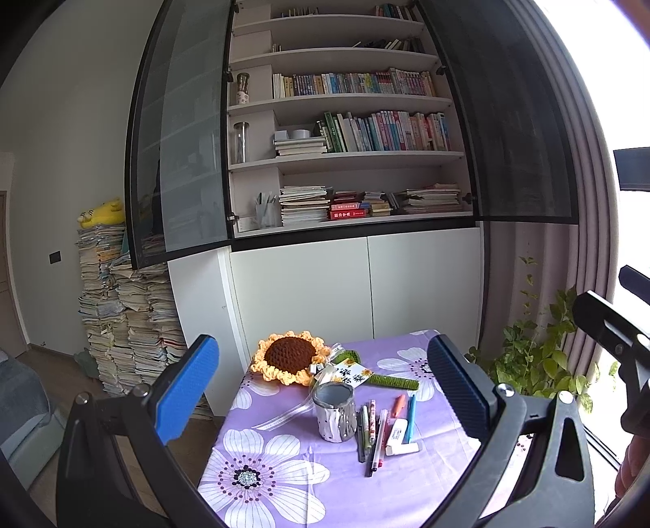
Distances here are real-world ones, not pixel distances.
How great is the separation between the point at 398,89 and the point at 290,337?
3.812ft

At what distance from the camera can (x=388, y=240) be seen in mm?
899

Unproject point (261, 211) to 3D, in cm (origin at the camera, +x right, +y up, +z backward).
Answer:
(-24.2, 20.1, -89.7)

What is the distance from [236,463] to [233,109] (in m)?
1.113

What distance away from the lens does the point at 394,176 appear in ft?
3.820

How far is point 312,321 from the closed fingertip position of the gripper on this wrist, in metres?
0.824

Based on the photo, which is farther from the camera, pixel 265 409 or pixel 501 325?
pixel 501 325

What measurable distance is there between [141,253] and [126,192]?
128 millimetres

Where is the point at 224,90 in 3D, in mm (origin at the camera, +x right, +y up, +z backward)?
(-419, 717, -774)

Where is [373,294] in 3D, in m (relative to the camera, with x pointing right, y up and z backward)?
(0.179, -0.109, -0.929)

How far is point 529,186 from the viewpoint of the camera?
597 millimetres

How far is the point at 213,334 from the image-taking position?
859 mm

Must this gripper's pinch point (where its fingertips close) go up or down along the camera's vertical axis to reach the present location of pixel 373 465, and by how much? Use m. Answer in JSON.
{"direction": "down", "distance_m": 0.271}

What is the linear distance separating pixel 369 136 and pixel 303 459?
112.6 cm

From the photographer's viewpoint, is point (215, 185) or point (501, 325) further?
point (501, 325)

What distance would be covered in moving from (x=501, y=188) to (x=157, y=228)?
3.618 ft

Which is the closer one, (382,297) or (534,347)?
(534,347)

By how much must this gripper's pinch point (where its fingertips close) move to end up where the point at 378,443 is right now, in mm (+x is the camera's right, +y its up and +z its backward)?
(85, -260, -200)

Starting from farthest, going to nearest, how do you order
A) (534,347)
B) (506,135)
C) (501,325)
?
(501,325), (506,135), (534,347)

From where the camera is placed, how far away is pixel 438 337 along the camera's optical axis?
98 mm

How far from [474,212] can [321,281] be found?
70.5cm

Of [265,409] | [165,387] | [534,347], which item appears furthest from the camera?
[534,347]

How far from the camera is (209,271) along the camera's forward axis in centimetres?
82.0

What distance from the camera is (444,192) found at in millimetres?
997

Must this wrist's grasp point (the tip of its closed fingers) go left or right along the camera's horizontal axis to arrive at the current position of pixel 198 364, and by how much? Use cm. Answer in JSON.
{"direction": "left", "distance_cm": 5.4}

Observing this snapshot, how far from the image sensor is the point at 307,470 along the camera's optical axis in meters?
0.296

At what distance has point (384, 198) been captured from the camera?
1.080 metres
